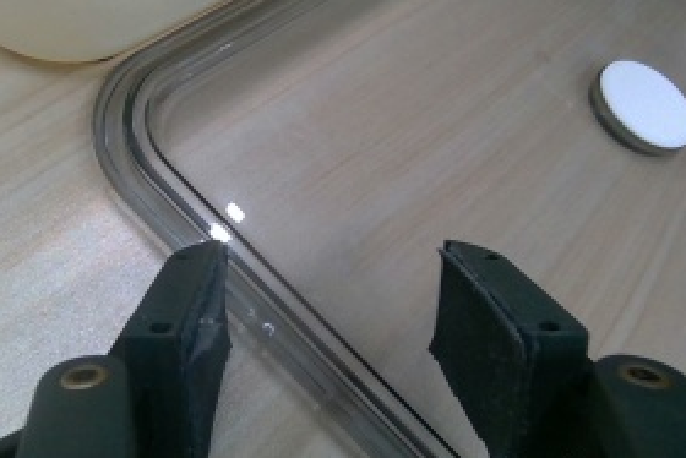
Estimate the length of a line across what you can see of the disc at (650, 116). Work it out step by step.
Real size ≈ 3.6 cm
Endpoints: (602, 68), (682, 148)
Size in pixels = √((682 - 602)² + (148 - 68)²) = 113 px
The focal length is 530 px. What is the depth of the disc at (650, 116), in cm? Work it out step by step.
Depth = focal length · real size / size in pixels = 530 · 3.6 / 113 = 16.9 cm
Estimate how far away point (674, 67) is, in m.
0.201
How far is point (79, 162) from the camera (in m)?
0.120
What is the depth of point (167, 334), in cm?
6.7
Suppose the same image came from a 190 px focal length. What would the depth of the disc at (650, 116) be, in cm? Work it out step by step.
Depth = focal length · real size / size in pixels = 190 · 3.6 / 113 = 6.1 cm
